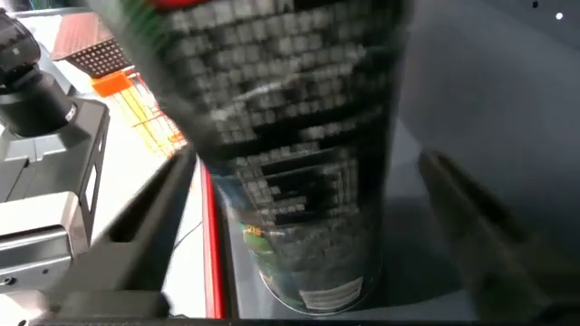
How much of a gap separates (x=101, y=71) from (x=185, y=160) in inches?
26.63

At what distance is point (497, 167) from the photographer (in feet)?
0.655

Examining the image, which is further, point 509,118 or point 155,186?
point 509,118

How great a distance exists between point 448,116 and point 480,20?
5.72 inches

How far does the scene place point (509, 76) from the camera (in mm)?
247

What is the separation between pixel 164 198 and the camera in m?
0.092

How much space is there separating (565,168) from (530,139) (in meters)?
0.028

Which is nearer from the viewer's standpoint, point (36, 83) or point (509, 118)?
point (509, 118)

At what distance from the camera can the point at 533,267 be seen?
0.070 m

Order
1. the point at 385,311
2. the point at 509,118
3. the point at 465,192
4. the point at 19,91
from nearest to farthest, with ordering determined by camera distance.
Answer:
the point at 465,192 < the point at 385,311 < the point at 509,118 < the point at 19,91

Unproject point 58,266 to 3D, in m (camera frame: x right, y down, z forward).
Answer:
(-0.263, 0.120, 0.336)

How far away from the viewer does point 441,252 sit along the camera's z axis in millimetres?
171

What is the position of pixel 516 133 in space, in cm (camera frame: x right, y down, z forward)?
(16.6, -2.1, 21.3)

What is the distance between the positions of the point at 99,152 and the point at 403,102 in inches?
17.21

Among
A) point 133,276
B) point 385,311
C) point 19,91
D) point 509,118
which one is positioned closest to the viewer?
point 133,276

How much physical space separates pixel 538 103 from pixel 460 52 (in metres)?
0.085

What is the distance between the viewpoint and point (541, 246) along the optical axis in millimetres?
75

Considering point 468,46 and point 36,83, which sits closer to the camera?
point 468,46

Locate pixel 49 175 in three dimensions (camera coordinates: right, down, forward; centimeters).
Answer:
(-32.2, 1.8, 39.6)

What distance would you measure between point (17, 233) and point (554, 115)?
0.530m

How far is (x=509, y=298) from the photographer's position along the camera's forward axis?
0.073 meters

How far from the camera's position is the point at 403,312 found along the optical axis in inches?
6.11

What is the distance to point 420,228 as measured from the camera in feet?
0.599
